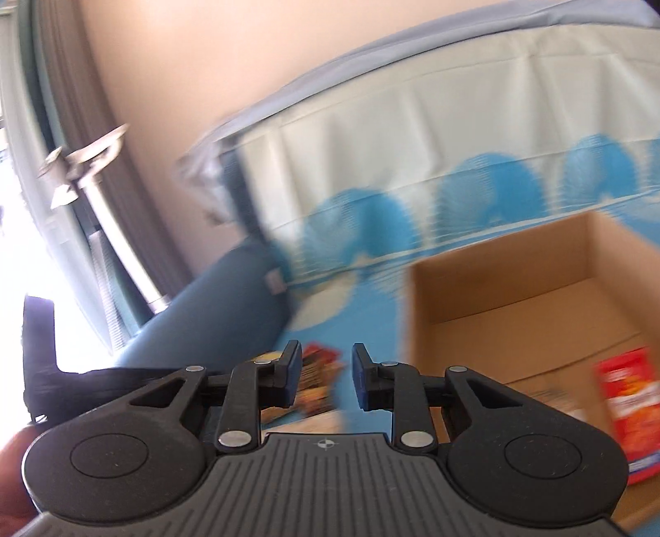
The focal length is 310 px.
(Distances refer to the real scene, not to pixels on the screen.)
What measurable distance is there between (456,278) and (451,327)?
6.8 cm

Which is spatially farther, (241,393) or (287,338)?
(287,338)

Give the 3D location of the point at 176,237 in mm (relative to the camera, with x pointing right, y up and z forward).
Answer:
(-553, 146, 1034)

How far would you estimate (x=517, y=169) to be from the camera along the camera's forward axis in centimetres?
52.7

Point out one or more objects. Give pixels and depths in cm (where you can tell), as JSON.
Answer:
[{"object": "box", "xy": [516, 289], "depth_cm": 36.8}, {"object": "red packet", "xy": [627, 393]}]

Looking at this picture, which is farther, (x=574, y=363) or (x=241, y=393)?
(x=574, y=363)

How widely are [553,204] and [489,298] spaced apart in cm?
35.5

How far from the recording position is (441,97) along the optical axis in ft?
1.744

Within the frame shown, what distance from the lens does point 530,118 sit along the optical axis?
0.486 meters

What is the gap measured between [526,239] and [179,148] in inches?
39.35

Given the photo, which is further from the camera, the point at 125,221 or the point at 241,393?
the point at 125,221

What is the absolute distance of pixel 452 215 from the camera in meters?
0.587

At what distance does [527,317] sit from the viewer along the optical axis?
13.10 inches

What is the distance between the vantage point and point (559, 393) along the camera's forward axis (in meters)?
0.225

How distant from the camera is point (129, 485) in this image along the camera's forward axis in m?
0.037

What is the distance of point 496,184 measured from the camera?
0.549 metres

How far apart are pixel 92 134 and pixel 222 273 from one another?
2.549 feet

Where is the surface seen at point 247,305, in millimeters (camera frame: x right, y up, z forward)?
(-149, -54, 563)
